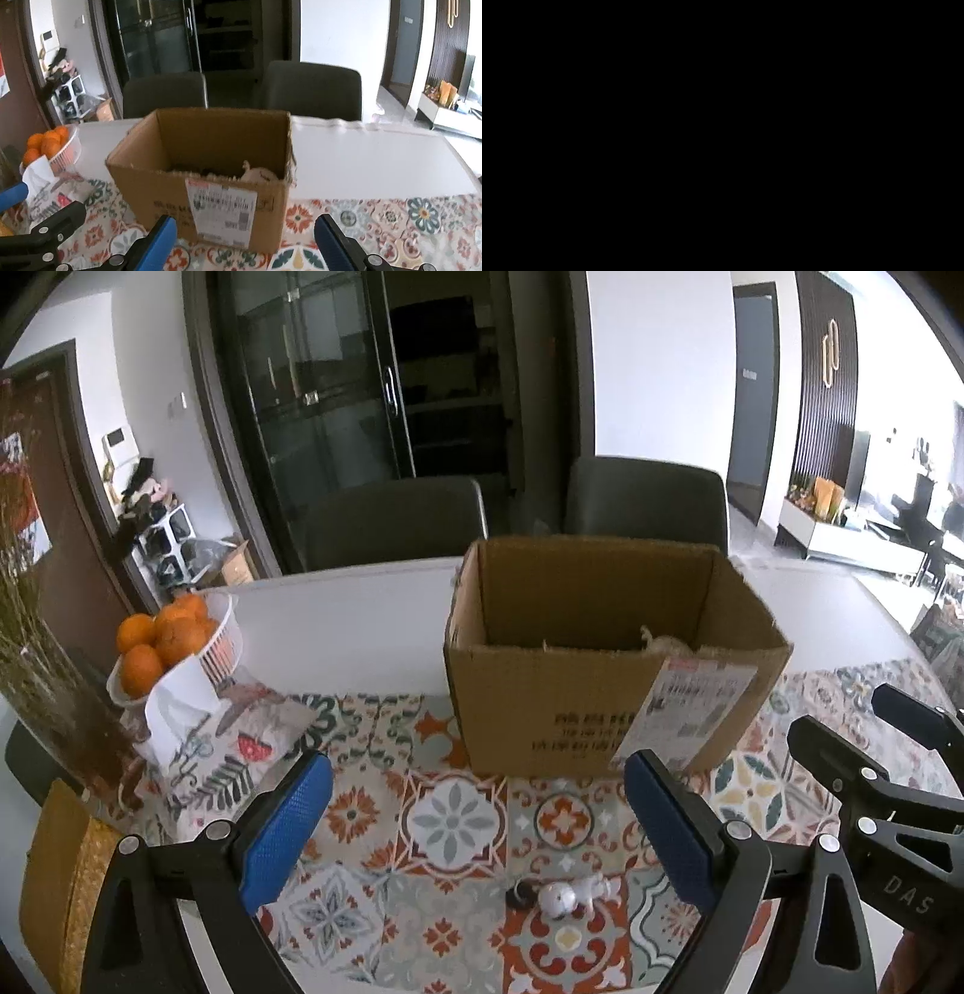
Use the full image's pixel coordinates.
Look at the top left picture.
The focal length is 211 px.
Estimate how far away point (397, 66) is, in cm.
253.3
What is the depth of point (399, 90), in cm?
257.7
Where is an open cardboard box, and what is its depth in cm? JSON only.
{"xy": [208, 195], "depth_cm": 21.6}
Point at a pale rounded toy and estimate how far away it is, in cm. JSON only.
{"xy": [259, 174], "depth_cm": 33.6}
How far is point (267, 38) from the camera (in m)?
1.333
